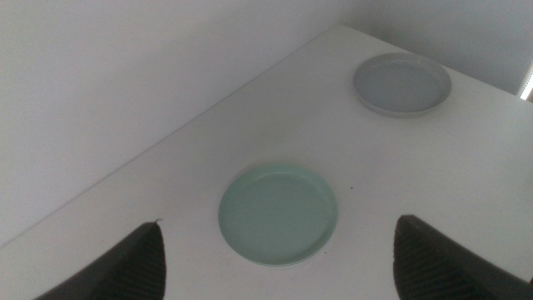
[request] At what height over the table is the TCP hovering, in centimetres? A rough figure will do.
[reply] I'd estimate 41 centimeters.
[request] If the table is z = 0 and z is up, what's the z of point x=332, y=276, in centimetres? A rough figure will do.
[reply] Its height is 0 centimeters.
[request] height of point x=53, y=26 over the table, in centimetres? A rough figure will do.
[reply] Its height is 29 centimeters.
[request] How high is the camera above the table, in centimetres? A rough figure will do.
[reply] The camera is at 52 centimeters.
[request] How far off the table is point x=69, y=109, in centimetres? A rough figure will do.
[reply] Its height is 17 centimeters.
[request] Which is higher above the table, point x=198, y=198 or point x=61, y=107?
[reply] Point x=61, y=107 is higher.
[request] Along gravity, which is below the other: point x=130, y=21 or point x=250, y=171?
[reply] Point x=250, y=171 is lower.
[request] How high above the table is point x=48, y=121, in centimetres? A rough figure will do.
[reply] It's 17 centimeters up.
